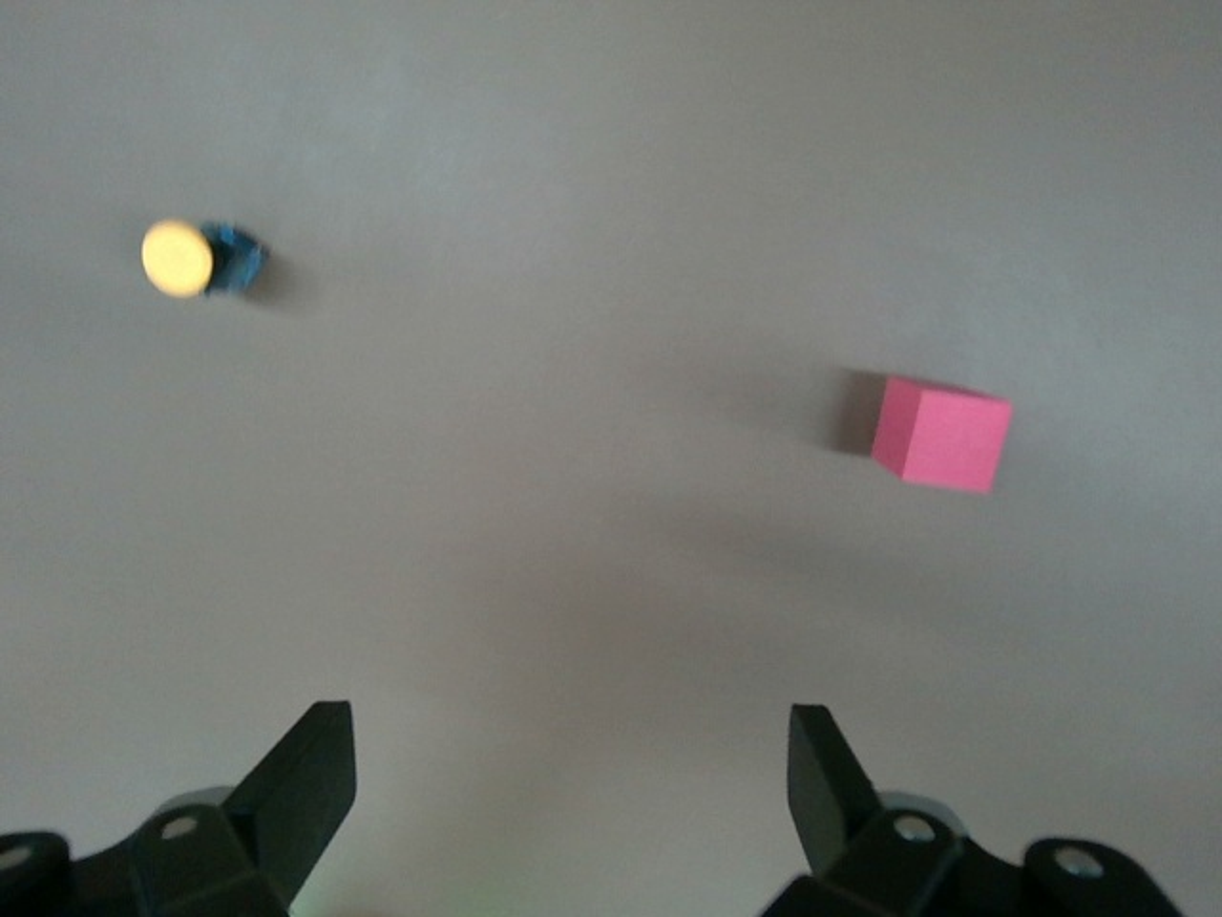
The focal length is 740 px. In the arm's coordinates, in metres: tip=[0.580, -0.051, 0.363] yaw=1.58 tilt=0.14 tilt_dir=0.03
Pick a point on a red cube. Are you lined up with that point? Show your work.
Red cube: at (940, 434)
Going straight down, the gripper lands at: (600, 434)
Error right in the picture: about 0.216 m
Error up in the picture: about 0.007 m
Picture right, in the arm's axes = (cos(yaw), sin(yaw)) = (cos(1.58), sin(1.58)) = (-0.009, 1.000)
Picture up, in the arm's axes = (-sin(yaw), cos(yaw)) = (-1.000, -0.009)
Move = error right * picture right + error up * picture up = 0.216 * (-0.009, 1.000) + 0.007 * (-1.000, -0.009) = (-0.009, 0.216) m
Target = tip + move = (0.580, -0.051) + (-0.009, 0.216) = (0.571, 0.165) m
Distance to move = sqrt((-0.009)^2 + 0.216^2) = 0.216 m
Lined up (within 0.02 m)? 0.216 >= 0.02, so no
